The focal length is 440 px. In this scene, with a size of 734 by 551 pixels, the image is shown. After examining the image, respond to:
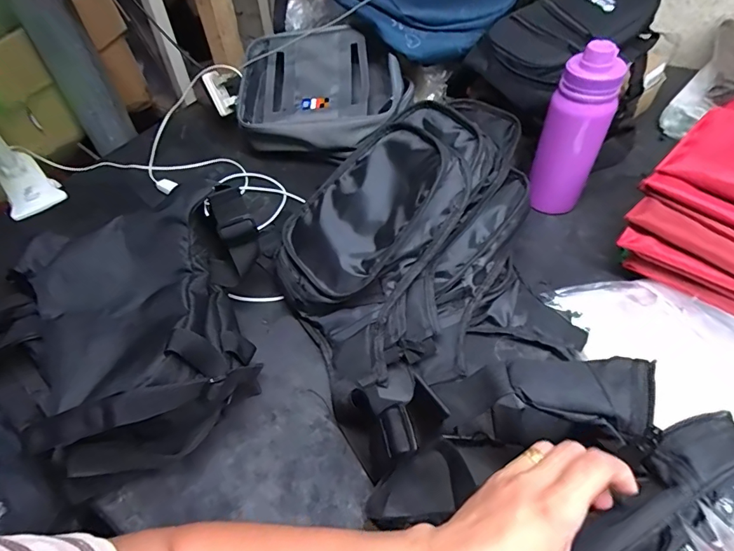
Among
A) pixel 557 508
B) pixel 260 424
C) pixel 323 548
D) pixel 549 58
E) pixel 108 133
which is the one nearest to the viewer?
pixel 557 508

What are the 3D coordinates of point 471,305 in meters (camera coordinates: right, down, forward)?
(0.129, 0.037, 0.553)

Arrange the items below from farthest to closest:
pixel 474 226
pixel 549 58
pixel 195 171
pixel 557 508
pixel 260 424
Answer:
pixel 195 171, pixel 549 58, pixel 474 226, pixel 260 424, pixel 557 508

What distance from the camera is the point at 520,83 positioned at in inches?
26.94

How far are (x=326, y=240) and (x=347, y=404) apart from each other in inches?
7.85

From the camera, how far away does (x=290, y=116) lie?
0.741 m

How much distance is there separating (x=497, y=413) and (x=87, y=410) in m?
0.404

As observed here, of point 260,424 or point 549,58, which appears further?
point 549,58

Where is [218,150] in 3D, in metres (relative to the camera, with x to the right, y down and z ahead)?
(-0.294, -0.246, 0.845)

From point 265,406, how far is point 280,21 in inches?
29.70

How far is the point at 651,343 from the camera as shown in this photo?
0.519 metres

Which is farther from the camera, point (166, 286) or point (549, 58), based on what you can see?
point (549, 58)

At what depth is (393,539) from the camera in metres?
0.290

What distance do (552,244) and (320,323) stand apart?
364 mm

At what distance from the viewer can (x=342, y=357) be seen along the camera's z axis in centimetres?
51.6

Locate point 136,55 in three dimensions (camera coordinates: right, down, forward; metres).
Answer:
(-0.980, -0.934, 1.799)

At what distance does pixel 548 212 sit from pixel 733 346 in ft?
0.909

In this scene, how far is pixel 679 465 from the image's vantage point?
0.968 ft

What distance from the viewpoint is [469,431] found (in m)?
0.457

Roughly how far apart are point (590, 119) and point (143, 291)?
593mm

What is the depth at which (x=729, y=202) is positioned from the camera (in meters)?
0.496

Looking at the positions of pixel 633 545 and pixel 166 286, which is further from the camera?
pixel 166 286

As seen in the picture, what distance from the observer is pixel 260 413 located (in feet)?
1.614
